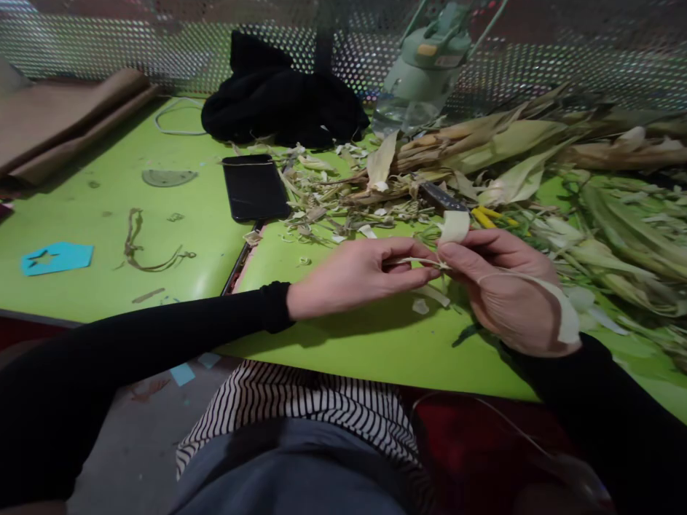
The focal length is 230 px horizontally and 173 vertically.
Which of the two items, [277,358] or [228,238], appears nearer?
[277,358]

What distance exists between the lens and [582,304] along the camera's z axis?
29.8 cm

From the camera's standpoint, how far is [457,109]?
0.532 m

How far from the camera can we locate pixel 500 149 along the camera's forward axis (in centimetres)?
36.2

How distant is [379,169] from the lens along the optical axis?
1.035 feet

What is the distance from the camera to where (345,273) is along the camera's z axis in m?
0.178

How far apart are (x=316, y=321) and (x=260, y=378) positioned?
0.329 metres

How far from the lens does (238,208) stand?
82.4 centimetres

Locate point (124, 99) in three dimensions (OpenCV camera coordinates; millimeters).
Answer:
(-380, -365, 344)

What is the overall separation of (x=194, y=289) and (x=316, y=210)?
7.82 inches

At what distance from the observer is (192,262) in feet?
0.821

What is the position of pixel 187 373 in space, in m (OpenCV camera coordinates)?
(-0.619, 0.606, 0.830)

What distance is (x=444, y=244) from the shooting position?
7.72 inches

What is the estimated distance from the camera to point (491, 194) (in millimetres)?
350

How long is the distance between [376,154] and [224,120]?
25.9cm

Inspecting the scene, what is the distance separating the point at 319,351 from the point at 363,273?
0.123m

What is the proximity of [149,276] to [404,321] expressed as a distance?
0.295 metres

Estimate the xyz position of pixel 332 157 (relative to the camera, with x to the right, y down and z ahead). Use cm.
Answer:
(-2.1, -22.6, 39.4)

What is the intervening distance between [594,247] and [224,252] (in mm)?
453
